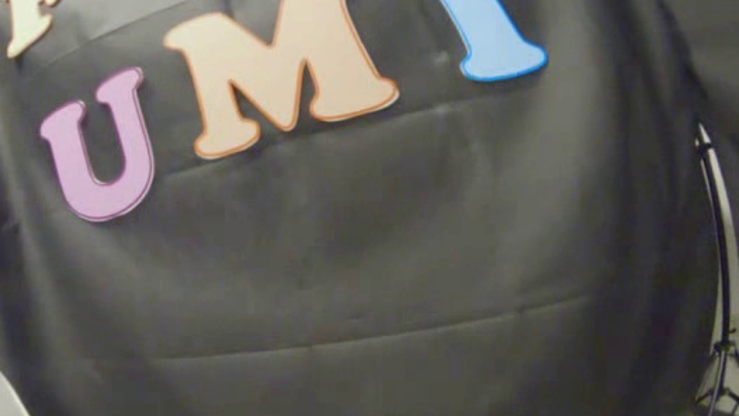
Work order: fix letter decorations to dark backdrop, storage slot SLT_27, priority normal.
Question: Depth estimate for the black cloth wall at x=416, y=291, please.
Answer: approx. 657 millimeters

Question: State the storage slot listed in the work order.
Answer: SLT_27

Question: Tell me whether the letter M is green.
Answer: No, the M is a peach or light orange colour.

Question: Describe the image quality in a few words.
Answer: Soft, slightly blurry and low-contrast

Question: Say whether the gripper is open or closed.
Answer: No gripper can be clearly made out in the photo, so its state can't be told.

